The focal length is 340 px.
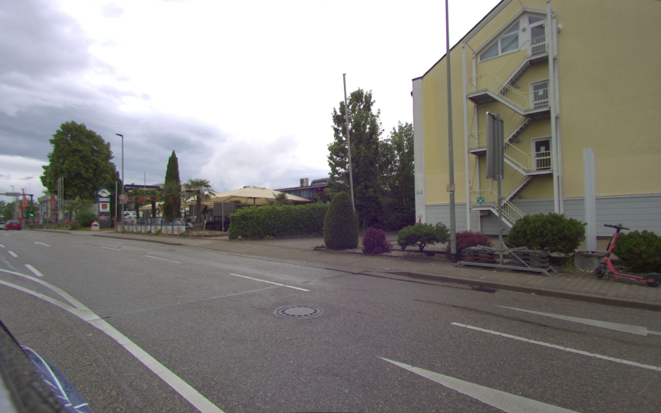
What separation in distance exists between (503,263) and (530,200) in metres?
12.2

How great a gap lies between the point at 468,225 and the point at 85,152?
65.3 meters

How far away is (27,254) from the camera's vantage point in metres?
14.3

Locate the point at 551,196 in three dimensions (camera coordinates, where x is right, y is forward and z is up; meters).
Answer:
(12.47, 18.99, 0.50)

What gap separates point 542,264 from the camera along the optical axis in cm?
827

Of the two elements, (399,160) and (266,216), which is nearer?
(266,216)

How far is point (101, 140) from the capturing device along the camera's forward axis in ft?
213

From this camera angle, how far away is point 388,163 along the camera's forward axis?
31309 mm

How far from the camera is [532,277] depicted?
26.8 ft

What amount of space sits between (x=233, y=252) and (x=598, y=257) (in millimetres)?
12958

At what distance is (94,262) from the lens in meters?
11.8

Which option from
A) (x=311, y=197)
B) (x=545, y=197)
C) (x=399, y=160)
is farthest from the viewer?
(x=399, y=160)

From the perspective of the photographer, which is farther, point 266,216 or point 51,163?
point 51,163

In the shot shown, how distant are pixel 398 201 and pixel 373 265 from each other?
22489mm

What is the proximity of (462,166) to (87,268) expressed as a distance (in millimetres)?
20371

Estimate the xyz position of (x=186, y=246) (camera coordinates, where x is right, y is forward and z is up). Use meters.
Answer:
(-7.57, 18.72, -2.18)

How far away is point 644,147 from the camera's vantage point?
1649cm

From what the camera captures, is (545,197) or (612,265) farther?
(545,197)

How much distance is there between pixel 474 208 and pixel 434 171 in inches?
142

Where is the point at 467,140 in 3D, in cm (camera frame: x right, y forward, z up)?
(833, 2014, 369)

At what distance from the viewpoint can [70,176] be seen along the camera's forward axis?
58656mm

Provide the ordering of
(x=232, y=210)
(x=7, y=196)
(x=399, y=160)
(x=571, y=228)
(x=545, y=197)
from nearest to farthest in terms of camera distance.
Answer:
1. (x=571, y=228)
2. (x=545, y=197)
3. (x=232, y=210)
4. (x=399, y=160)
5. (x=7, y=196)

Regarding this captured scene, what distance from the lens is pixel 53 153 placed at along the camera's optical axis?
60.0m
